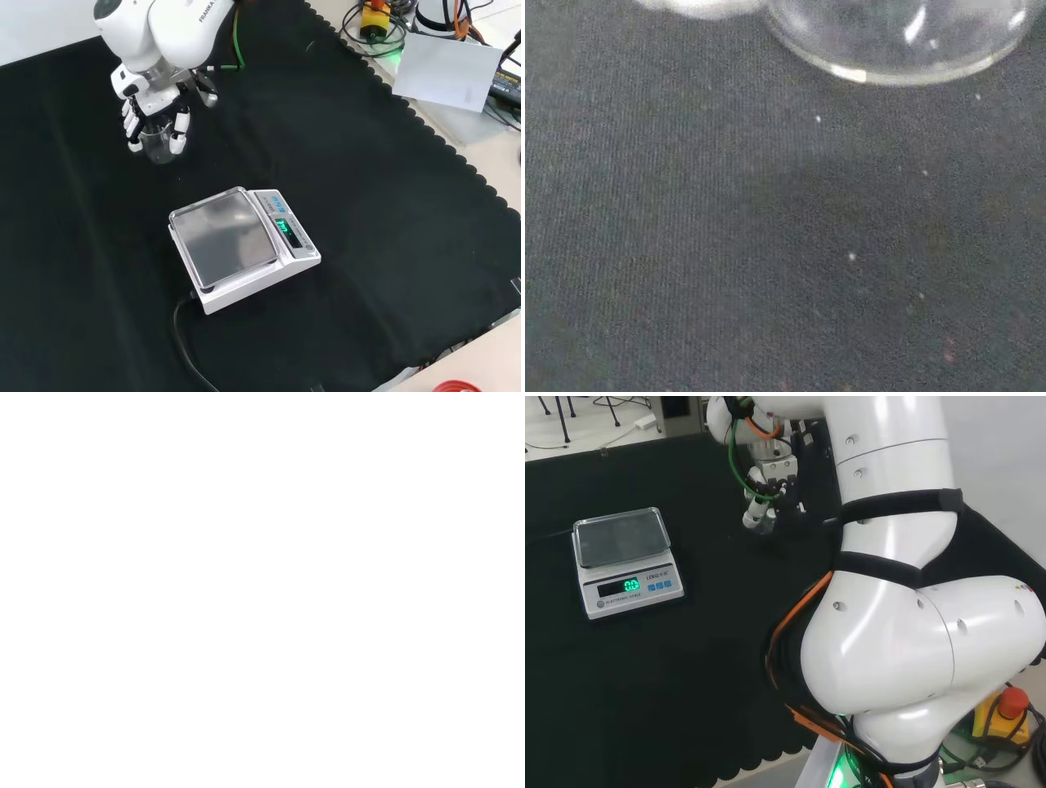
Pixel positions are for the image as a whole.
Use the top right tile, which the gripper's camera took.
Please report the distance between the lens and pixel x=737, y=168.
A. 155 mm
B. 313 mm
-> A. 155 mm
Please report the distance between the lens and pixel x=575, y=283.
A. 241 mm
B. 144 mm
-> B. 144 mm
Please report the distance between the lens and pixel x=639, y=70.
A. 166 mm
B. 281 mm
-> A. 166 mm
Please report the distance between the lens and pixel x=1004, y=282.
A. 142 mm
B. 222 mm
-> A. 142 mm
